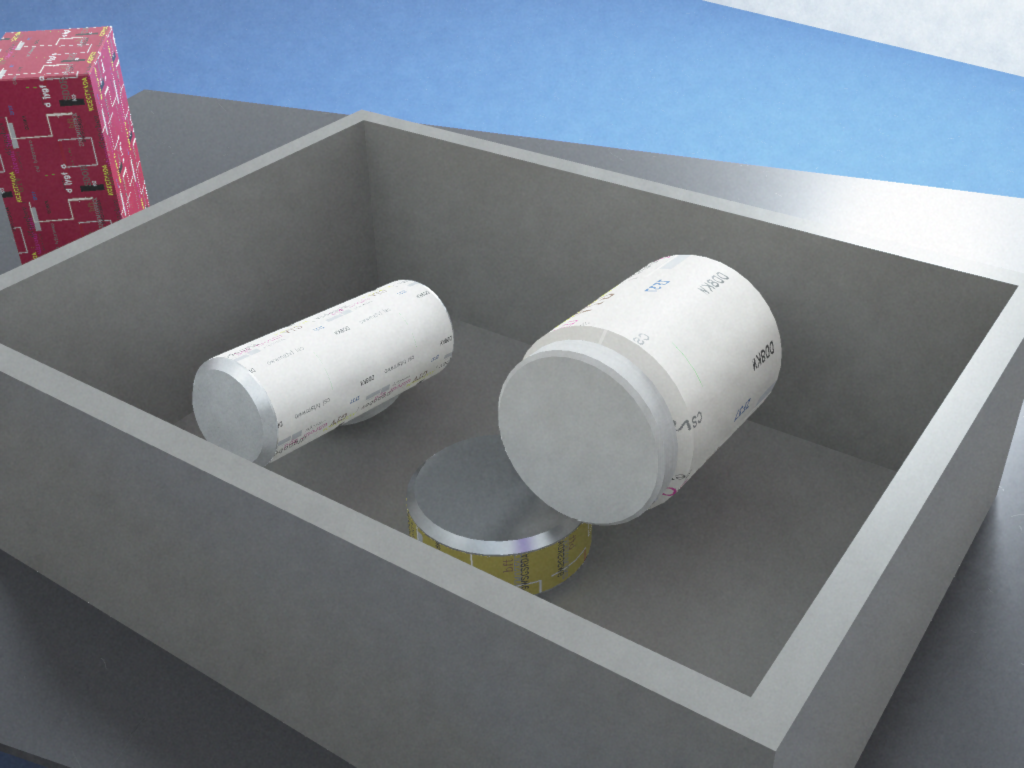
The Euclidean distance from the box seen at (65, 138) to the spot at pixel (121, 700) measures 35.3 centimetres.
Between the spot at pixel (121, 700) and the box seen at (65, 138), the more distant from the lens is the box seen at (65, 138).
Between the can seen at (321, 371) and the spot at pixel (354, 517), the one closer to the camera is the spot at pixel (354, 517).
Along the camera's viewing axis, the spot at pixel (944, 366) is 53.3 centimetres out.
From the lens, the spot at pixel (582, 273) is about 63.3 centimetres away.
